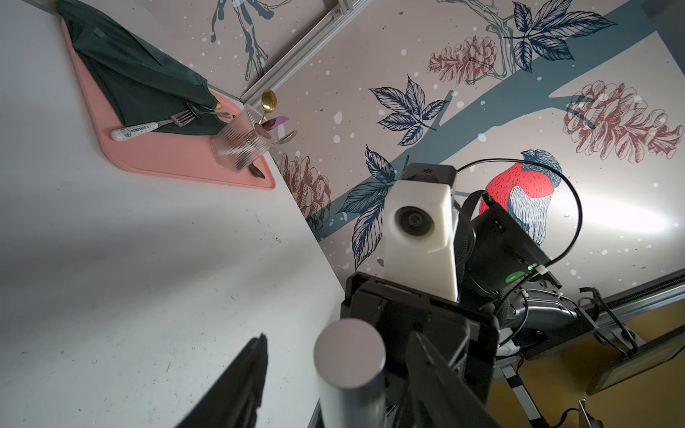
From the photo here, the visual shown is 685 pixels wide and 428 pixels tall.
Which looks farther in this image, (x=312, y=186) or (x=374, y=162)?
(x=312, y=186)

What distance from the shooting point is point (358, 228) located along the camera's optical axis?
784mm

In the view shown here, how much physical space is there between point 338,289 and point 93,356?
54.5cm

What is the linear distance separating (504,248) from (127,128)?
19.25 inches

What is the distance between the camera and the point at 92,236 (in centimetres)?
26.5

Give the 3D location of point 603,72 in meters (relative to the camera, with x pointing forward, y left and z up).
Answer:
(0.570, -0.630, 0.304)

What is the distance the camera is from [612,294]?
0.61 metres

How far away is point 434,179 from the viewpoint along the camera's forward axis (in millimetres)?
132

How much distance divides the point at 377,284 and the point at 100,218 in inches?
12.88

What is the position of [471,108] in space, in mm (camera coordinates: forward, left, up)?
(657, -363, 256)

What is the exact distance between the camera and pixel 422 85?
0.68m

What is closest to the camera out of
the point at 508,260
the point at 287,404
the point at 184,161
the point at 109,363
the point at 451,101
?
the point at 508,260

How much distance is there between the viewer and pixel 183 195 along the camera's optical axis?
0.40 meters

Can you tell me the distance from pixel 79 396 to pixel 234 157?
15.75 inches

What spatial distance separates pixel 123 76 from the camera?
0.40 m

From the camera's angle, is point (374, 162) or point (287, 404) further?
point (374, 162)

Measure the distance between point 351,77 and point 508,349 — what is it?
72.6 centimetres

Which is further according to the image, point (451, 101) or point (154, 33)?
point (451, 101)

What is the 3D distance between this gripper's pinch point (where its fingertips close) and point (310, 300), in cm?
49.1

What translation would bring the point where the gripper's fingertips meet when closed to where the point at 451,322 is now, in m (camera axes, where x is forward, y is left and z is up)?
(0.044, -0.065, -0.011)

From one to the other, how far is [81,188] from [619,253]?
3.471ft

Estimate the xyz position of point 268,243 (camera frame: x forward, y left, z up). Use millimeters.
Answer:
(531, 153, -72)

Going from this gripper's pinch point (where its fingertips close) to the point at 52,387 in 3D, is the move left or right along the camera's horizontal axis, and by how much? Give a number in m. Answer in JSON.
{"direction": "left", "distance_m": 0.231}

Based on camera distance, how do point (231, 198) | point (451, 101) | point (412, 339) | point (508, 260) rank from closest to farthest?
point (412, 339)
point (508, 260)
point (231, 198)
point (451, 101)

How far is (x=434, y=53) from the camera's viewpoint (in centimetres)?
66.6

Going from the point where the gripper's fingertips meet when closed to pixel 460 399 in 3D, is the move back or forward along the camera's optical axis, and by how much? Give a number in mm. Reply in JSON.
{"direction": "back", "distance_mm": 32}

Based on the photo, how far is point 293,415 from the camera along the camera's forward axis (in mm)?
373
